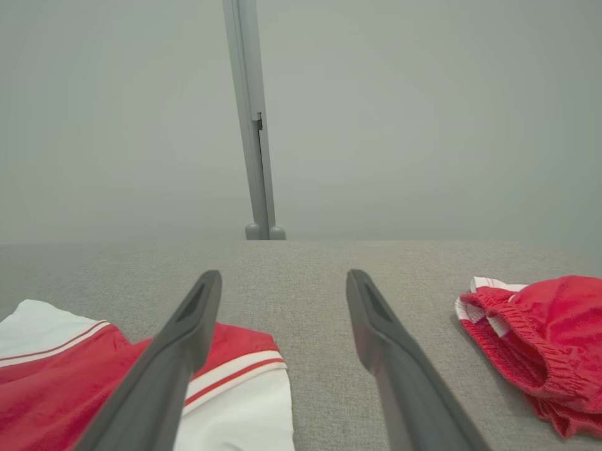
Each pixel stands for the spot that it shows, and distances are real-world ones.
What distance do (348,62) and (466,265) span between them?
426mm

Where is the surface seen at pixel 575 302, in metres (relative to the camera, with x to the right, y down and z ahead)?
(0.226, 0.063, 0.258)

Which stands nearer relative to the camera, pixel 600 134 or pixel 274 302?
pixel 274 302

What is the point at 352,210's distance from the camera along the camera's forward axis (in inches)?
29.06

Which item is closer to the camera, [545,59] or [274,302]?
[274,302]

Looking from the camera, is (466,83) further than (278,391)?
Yes

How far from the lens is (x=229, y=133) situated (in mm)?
691

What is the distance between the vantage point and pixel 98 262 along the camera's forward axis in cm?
41.2

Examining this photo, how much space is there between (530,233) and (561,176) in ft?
0.437

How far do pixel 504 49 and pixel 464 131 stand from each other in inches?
5.58

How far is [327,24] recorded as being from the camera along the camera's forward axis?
0.574 m

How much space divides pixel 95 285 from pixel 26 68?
625mm

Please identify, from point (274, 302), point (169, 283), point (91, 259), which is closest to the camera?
point (274, 302)

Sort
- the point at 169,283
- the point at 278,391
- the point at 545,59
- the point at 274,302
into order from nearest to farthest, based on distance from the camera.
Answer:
the point at 278,391 → the point at 274,302 → the point at 169,283 → the point at 545,59

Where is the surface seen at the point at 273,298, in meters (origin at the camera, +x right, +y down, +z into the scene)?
(-0.029, 0.077, 0.321)

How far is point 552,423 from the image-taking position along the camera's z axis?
19.8cm

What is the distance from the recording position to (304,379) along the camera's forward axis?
0.230 m

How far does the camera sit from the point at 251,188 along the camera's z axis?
75.0 centimetres

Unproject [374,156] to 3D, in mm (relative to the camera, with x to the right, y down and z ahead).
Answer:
(152, -144, 675)

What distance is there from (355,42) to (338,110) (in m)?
0.117

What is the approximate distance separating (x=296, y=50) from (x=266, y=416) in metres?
0.607

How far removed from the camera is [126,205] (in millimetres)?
789

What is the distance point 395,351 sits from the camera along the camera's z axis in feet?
0.241
